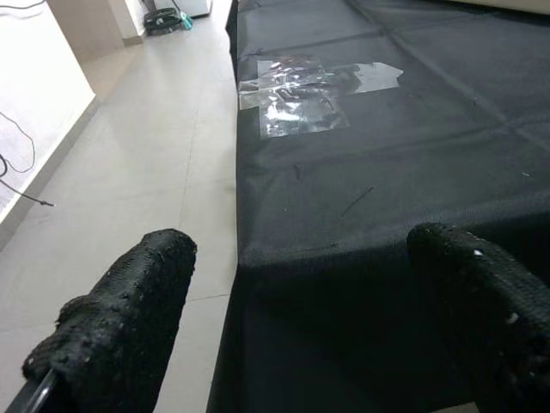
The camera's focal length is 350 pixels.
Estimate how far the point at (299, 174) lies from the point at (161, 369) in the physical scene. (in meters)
~0.151 meters
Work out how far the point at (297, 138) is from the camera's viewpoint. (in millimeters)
Roughly 243 millimeters from the viewpoint.
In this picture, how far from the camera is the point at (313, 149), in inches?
Around 9.0 inches.
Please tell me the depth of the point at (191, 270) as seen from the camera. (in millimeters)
Roughly 102 millimeters.
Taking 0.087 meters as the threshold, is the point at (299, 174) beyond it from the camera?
Yes.
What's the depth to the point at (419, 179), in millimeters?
That's 192 millimeters.
